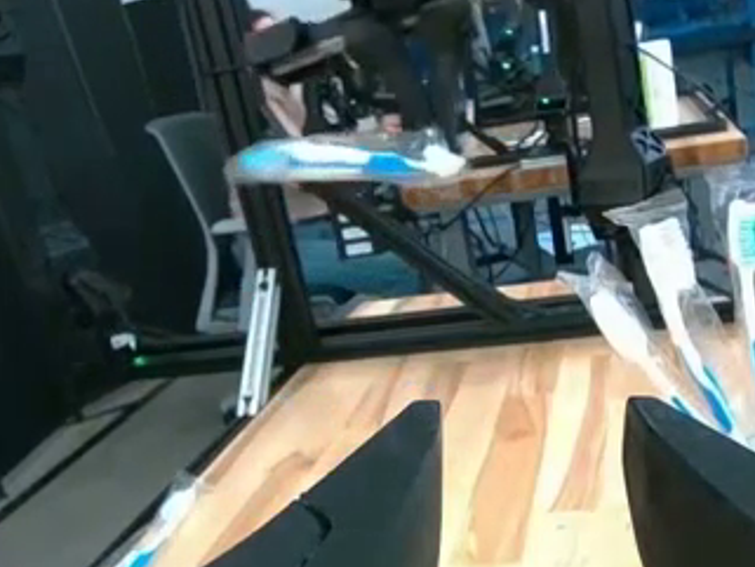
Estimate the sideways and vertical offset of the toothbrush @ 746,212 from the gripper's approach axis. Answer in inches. right: 4.4 in, then down: 1.0 in
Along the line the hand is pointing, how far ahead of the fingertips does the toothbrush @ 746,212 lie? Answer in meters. approx. 0.242 m
